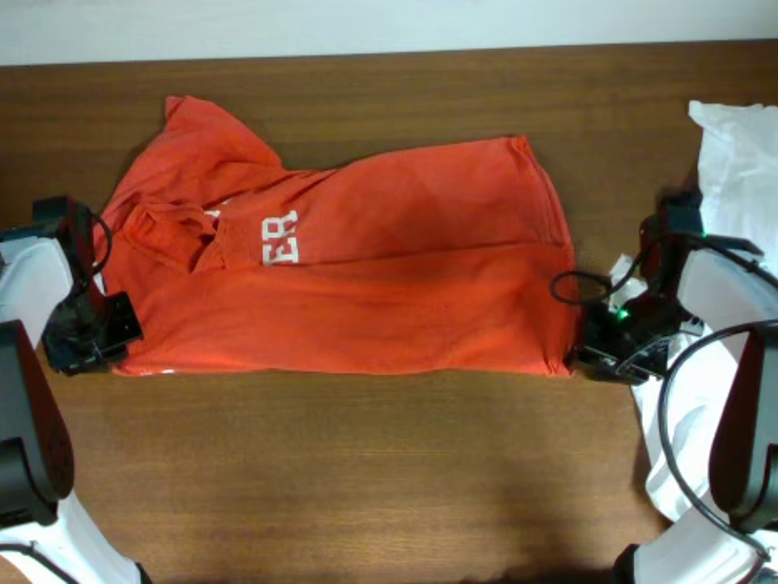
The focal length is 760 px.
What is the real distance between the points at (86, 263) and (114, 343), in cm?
14.6
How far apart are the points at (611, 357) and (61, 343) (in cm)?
59.9
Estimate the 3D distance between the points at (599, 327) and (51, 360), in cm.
59.8
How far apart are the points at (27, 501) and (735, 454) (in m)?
0.47
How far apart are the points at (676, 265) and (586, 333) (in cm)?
15.7
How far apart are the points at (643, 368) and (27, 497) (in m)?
0.63
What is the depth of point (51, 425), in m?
0.51
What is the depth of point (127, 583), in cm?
66.3
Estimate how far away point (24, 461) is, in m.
0.49
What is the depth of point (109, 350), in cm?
83.0
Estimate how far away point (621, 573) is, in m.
0.71
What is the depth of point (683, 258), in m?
0.68
